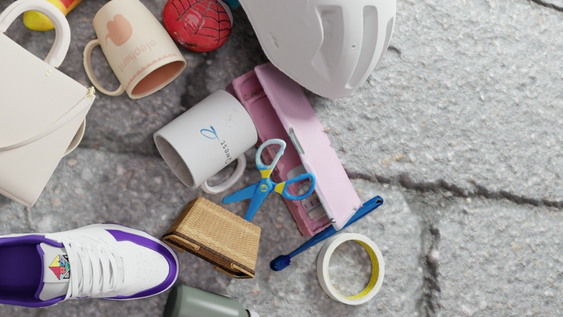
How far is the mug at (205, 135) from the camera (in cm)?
67.9
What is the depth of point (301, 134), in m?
0.669
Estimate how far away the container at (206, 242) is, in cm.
67.2
